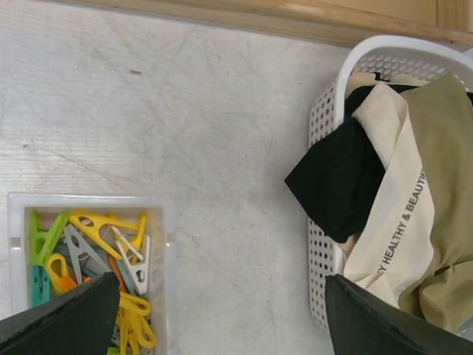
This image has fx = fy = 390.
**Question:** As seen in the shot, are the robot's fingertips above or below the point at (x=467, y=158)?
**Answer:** Below.

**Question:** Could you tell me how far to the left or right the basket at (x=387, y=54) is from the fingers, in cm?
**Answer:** 15.9 centimetres to the right.

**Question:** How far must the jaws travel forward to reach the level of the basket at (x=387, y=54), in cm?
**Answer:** 32.6 centimetres.

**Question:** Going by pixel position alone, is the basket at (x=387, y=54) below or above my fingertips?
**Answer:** Above.

